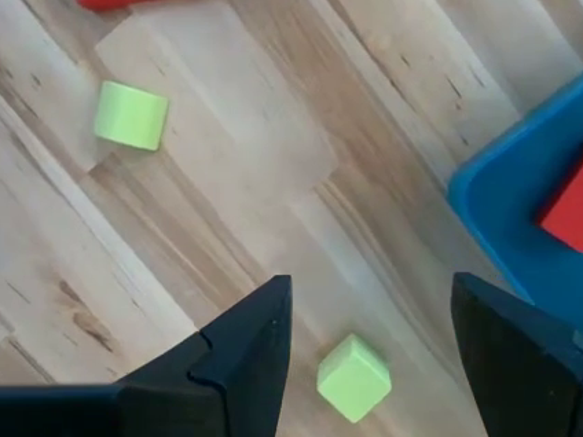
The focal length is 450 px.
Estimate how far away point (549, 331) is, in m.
0.073
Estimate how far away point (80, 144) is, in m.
0.255
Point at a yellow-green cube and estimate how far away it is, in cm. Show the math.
Position in the image: (352, 375)
Edges: (329, 354), (377, 403)
Size in the image = sqrt((377 - 329)^2 + (403 - 354)^2) = 69 px
Actual size ≈ 3.7 cm
Depth = focal length * actual size / size in the image = 450 * 3.7 / 69 = 24.1 cm
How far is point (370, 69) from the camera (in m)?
0.250
